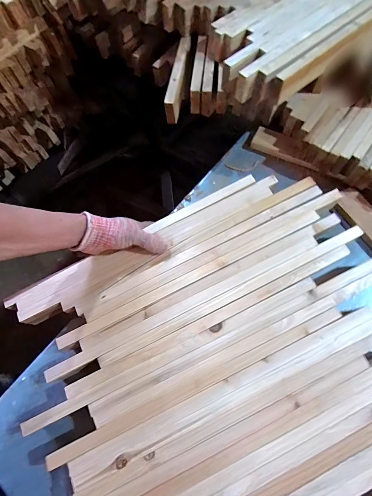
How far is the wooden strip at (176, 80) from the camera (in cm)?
55.5
